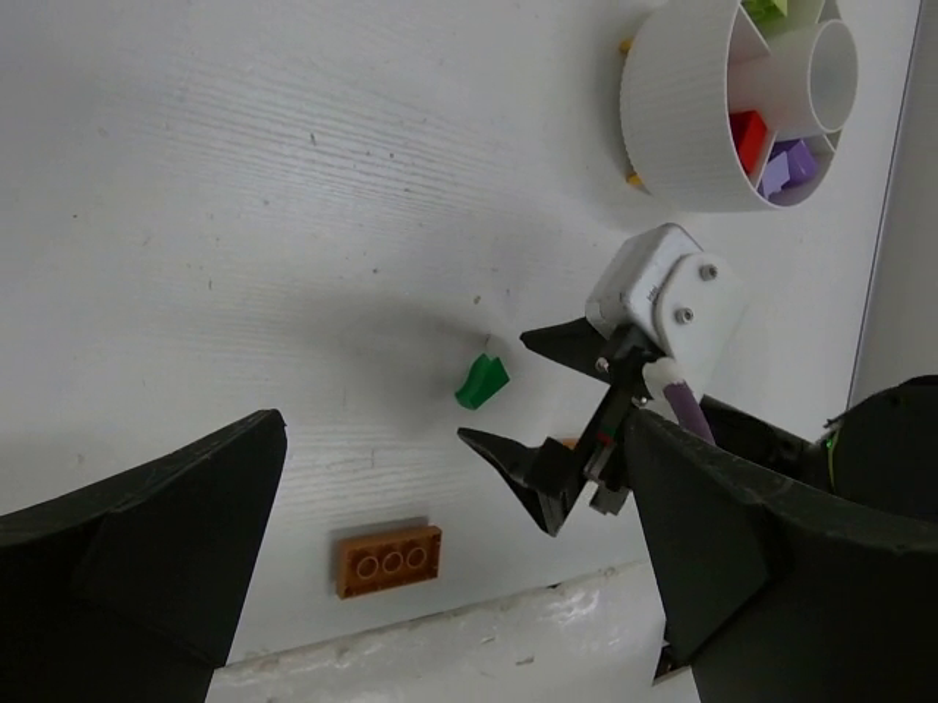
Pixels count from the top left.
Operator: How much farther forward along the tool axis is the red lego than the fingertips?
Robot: approximately 9.3 inches
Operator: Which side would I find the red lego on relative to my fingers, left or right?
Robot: right
